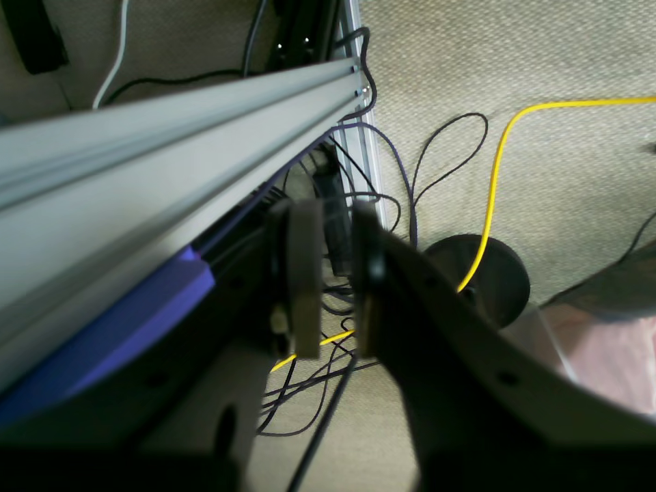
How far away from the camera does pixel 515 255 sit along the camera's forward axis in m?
0.682

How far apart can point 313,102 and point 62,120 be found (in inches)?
10.45

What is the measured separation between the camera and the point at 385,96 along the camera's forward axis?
2.032 feet

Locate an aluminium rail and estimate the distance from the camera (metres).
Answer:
[120,157], 0.154 metres

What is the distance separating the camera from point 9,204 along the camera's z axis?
11.5 cm

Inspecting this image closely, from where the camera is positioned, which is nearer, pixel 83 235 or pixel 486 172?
pixel 83 235

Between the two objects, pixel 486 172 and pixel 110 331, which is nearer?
pixel 110 331

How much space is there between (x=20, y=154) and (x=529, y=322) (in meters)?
0.754

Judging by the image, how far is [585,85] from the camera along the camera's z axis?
550 mm

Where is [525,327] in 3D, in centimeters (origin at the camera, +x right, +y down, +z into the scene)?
(36.3, 15.0, 68.3)

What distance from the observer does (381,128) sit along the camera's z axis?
0.645 metres

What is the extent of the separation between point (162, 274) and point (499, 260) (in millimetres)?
646

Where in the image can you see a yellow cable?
(493, 179)

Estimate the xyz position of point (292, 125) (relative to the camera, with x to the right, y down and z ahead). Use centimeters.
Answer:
(-3.0, -10.2, 31.9)

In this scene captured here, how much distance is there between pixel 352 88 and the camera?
0.508 metres

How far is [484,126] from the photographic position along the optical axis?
0.607 metres

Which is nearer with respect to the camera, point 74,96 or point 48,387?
point 48,387

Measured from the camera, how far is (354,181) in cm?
65.9

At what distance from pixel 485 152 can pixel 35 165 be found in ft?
2.074
